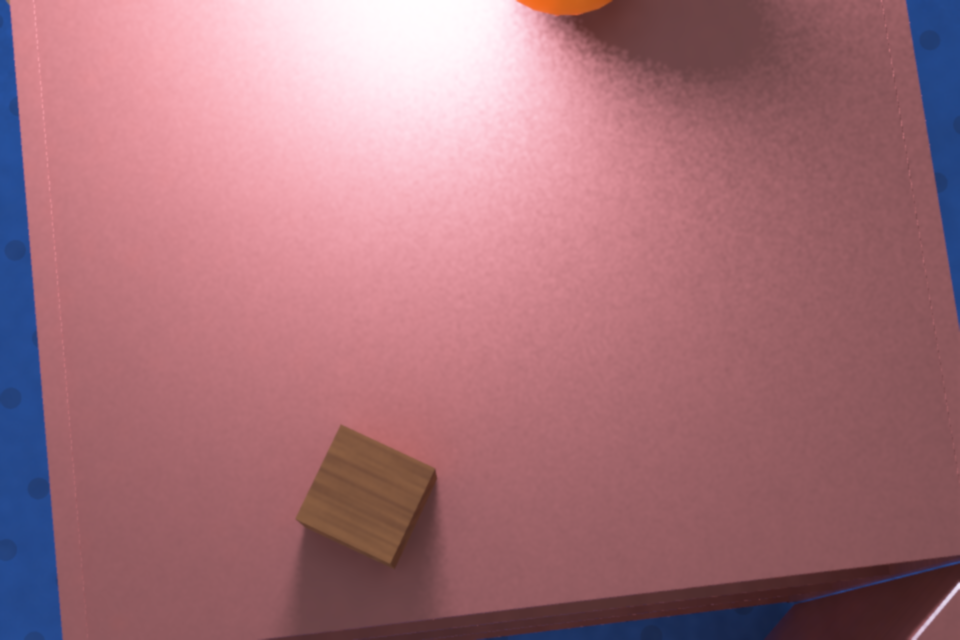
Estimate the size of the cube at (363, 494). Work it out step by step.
Real size ≈ 3.5 cm
Edge pixels: (317, 472), (417, 520)
Size in the image = √((417 − 317)² + (520 − 472)²) = 111 px
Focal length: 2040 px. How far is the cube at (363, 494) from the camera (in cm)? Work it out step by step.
Distance from the camera = focal length × real size ÷ size in the image = 2040 × 3.5 ÷ 111 = 64.3 cm
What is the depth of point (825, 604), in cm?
94.8
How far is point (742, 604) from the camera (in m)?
1.066
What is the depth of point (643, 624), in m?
1.073
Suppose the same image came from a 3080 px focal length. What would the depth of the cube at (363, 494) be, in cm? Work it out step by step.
Distance from the camera = focal length × real size ÷ size in the image = 3080 × 3.5 ÷ 111 = 97.1 cm
